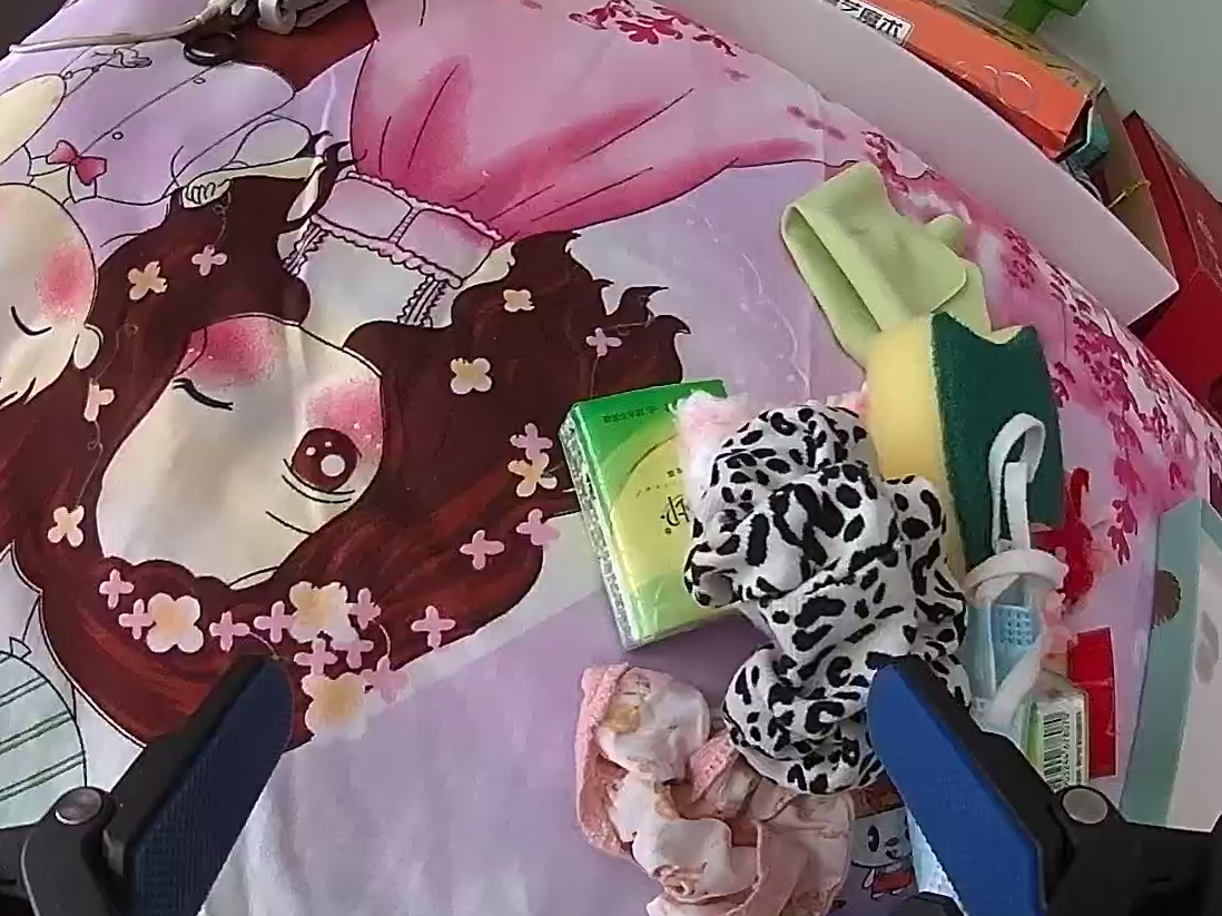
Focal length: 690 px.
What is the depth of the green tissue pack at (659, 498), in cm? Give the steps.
True span ≈ 6.2 cm
Endpoints: (638, 389), (684, 629)
Span in the image = sqrt((684 - 638)^2 + (629 - 389)^2) = 244 px
Depth = focal length * true span / span in the image = 690 * 6.2 / 244 = 17.5 cm
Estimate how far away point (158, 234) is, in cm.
17.6
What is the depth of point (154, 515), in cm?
15.5
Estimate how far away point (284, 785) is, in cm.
14.0
